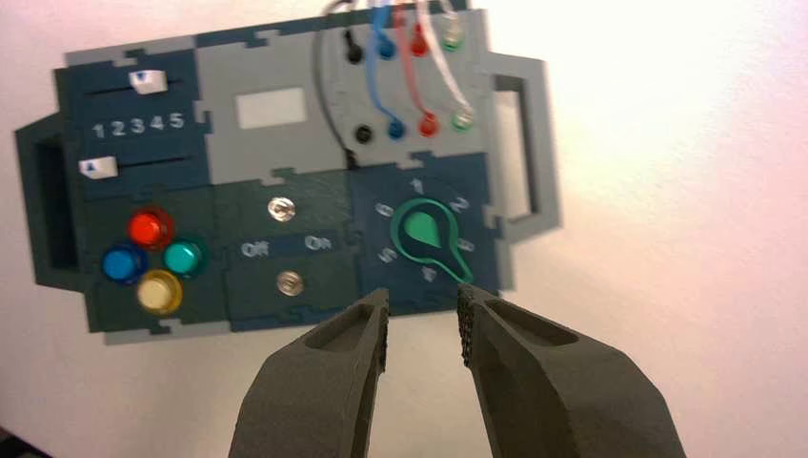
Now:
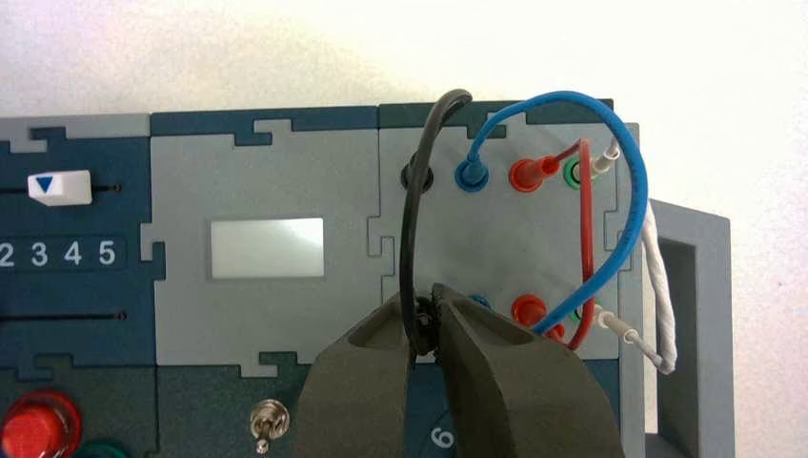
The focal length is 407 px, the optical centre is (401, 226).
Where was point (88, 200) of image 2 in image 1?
[165, 88]
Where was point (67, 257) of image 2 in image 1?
[155, 125]
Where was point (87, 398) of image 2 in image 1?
[174, 209]
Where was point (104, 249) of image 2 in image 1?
[175, 118]
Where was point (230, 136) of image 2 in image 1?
[242, 43]
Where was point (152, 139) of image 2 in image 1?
[197, 50]
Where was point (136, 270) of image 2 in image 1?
[195, 129]
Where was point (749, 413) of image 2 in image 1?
[613, 220]
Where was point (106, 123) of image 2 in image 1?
[168, 43]
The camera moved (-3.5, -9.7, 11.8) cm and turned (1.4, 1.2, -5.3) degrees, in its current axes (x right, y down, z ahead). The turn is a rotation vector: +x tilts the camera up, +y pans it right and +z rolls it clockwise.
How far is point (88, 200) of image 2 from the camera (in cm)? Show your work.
Same point in image 1: (165, 88)
Lens distortion: small
Corrected for the turn = (165, 88) rotated by (-1.4, -1.2, 5.3) degrees = (169, 76)
Disparity in y = 76 - 200 = -124 px
Pixels from centre = 76 - 226 = -150 px
Depth = (focal length * move down - pixels from centre * move ahead) / disparity = (407 * (-9.7) - (-150) * 11.8) / (-124) = (-3947.9 - (-1770)) / (-124) = -2177.9 / (-124) = 17.6 cm
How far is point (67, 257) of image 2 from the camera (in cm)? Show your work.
Same point in image 1: (155, 125)
Lens distortion: small
Corrected for the turn = (155, 125) rotated by (-1.4, -1.2, 5.3) degrees = (155, 112)
Disparity in y = 112 - 257 = -145 px
Pixels from centre = 112 - 226 = -114 px
Depth = (focal length * move down - pixels from centre * move ahead) / disparity = (407 * (-9.7) - (-114) * 11.8) / (-145) = (-3947.9 - (-1345.2)) / (-145) = -2602.7 / (-145) = 17.9 cm
